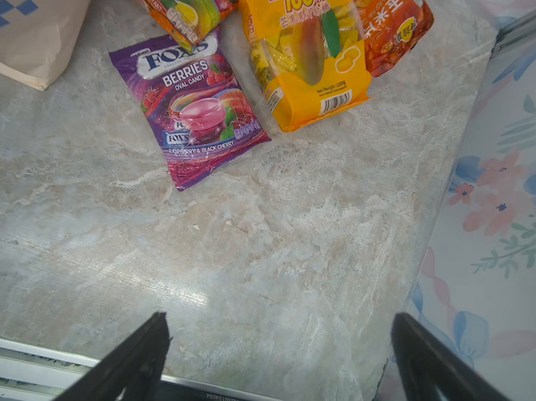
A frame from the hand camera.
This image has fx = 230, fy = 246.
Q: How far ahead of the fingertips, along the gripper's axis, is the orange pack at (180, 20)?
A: 267 millimeters
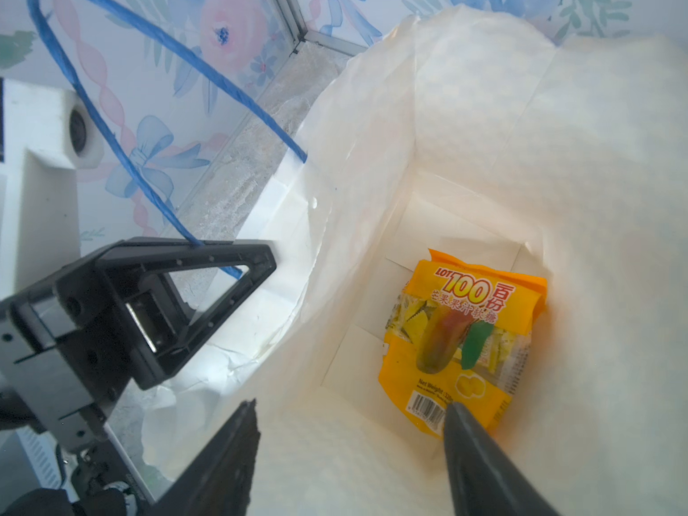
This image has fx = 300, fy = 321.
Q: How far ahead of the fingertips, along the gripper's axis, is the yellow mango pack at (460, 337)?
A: 172 millimeters
